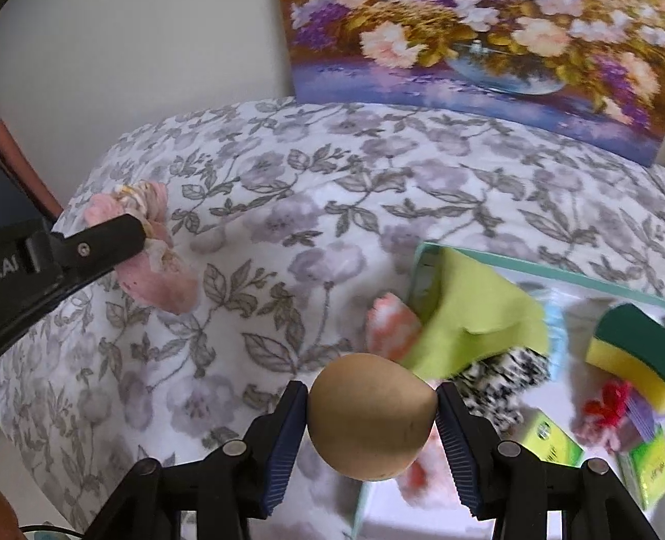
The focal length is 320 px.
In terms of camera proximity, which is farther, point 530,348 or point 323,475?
point 323,475

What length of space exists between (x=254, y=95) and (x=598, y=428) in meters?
0.675

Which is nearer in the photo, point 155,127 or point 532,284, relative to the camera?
point 532,284

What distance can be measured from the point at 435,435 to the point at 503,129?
0.392 meters

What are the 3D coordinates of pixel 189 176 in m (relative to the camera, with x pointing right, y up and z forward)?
(-0.206, 0.138, 0.407)

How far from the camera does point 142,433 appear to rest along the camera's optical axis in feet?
0.741

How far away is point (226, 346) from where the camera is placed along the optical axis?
0.845ft

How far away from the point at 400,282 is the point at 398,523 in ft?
0.626

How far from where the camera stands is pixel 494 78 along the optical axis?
1.072 feet

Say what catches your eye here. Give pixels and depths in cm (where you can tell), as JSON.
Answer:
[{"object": "yellow-green sponge", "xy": [641, 348]}, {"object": "teal box", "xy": [557, 272], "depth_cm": 20.9}, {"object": "black-and-white cloth", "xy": [500, 378], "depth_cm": 14.7}, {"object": "green cloth", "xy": [474, 314], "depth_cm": 17.9}, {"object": "flower painting", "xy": [491, 21]}, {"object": "tan egg-shaped sponge", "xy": [373, 417], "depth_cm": 9.7}]

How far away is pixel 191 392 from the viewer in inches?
9.45

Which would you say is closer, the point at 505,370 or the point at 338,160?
the point at 505,370

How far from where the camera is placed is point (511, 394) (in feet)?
0.483

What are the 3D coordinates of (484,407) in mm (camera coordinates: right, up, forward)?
(86, -77, 151)

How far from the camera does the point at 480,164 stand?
12.61 inches

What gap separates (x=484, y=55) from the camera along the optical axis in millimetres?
308

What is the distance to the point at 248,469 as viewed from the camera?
0.070 m
